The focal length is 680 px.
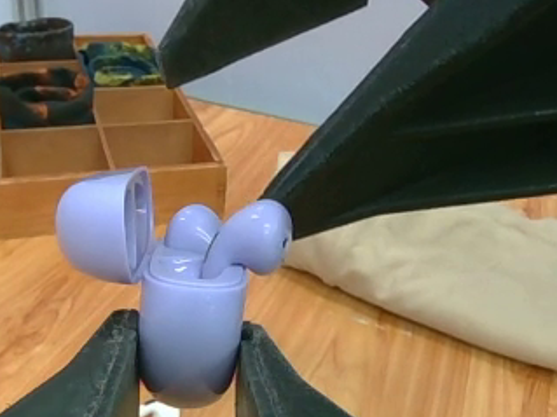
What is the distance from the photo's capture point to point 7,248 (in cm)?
49.0

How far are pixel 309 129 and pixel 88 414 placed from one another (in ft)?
2.138

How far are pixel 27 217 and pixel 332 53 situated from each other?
0.421 meters

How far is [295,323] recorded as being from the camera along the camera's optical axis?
0.452 meters

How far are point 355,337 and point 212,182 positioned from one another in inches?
6.70

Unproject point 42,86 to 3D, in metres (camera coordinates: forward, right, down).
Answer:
(0.608, -0.215, -0.112)

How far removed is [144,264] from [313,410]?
50 millimetres

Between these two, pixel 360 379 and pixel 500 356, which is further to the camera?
pixel 500 356

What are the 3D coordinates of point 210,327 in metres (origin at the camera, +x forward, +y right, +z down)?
(0.121, -0.012, 0.021)

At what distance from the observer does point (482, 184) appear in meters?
0.161

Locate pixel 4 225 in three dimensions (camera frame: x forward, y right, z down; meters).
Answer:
(0.494, -0.207, 0.013)

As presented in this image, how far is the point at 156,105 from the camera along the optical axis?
667 mm

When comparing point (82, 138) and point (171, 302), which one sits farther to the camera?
point (82, 138)

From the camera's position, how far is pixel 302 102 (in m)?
0.827

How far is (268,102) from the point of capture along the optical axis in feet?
2.765

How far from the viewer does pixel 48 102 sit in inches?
23.85

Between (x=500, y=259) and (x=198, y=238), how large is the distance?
1.308 ft

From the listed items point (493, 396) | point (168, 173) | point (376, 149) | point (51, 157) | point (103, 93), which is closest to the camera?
point (376, 149)

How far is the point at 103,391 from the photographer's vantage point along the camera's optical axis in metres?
0.095

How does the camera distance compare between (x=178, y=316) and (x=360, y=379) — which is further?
(x=360, y=379)

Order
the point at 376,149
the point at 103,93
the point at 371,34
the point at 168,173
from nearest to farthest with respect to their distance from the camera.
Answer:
1. the point at 376,149
2. the point at 168,173
3. the point at 103,93
4. the point at 371,34

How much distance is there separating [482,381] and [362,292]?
9.3 cm

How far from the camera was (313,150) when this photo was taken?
0.143 m
